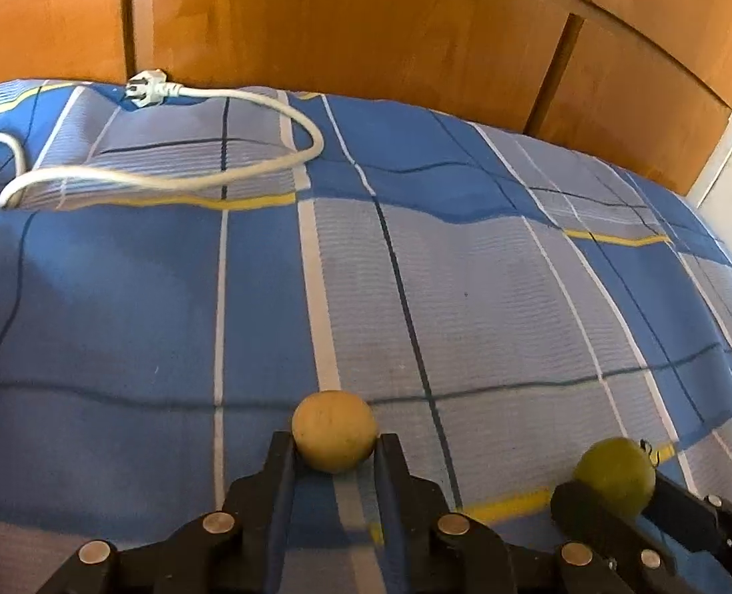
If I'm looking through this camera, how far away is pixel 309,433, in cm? 10.6 centimetres or so.
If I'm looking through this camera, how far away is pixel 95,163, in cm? 18.3 centimetres or so.
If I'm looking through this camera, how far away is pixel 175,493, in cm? 10.2 centimetres or so.
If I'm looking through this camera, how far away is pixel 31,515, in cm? 8.0 centimetres or so.
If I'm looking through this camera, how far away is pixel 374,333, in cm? 16.0 centimetres or so.
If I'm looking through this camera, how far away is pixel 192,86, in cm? 28.7 centimetres or so.
